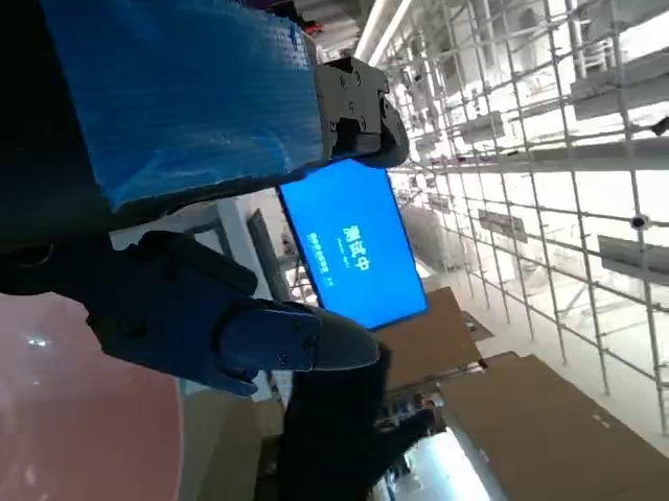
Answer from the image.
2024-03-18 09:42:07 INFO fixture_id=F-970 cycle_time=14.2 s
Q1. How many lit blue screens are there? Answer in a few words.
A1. One blue screen

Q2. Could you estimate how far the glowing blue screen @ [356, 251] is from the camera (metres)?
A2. 1.38

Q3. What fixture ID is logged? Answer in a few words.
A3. F-970

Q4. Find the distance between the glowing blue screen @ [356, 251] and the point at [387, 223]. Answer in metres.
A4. 0.14

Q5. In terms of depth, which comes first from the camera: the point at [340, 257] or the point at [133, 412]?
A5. point at [133, 412]

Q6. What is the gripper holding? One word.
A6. Nothing

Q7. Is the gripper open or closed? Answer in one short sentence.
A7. The gripper is open.

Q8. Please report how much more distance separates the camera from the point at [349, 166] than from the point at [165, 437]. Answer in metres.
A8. 1.05

